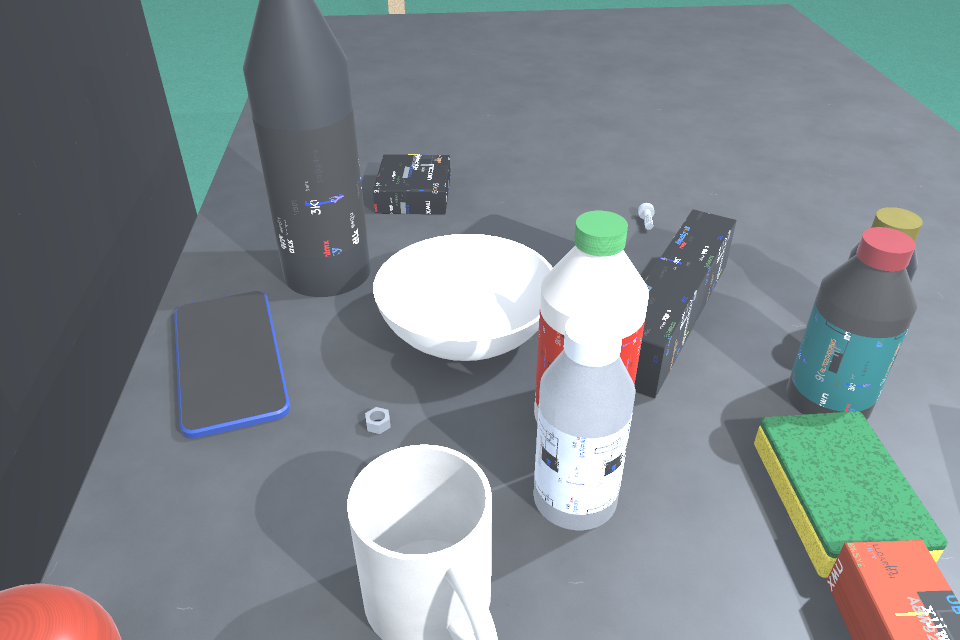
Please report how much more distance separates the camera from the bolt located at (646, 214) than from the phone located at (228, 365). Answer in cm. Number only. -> 16.5
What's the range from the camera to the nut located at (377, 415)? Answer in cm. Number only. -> 53.5
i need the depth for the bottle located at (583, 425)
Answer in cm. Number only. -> 40.8
